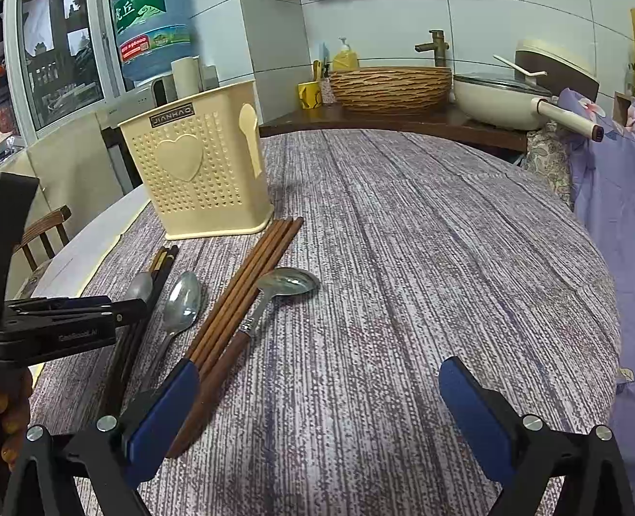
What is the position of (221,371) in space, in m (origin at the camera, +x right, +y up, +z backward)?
(-0.059, -0.068, -0.166)

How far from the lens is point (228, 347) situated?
17.5 cm

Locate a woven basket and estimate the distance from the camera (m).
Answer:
[390, 86], 0.664 m

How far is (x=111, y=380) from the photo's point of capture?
0.551 feet

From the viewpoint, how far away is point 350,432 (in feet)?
0.441

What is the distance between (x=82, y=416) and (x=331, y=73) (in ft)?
3.032

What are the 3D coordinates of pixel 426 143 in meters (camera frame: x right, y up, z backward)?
(0.204, 0.217, -0.505)

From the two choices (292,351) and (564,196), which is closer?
(292,351)

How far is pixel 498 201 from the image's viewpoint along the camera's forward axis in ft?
0.998

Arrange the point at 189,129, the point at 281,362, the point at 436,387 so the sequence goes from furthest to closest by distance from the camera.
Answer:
the point at 189,129
the point at 281,362
the point at 436,387

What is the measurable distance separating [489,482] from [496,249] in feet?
0.656

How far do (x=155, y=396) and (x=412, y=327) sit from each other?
156 millimetres

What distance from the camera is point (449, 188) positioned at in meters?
0.340

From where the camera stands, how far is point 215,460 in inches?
4.97

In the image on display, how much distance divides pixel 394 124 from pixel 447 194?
0.441 meters

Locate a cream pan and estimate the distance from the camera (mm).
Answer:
(502,95), 512 mm

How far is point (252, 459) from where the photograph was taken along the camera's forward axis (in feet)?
0.414

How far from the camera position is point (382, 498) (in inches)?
4.01

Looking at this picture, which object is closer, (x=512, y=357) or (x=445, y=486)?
(x=445, y=486)
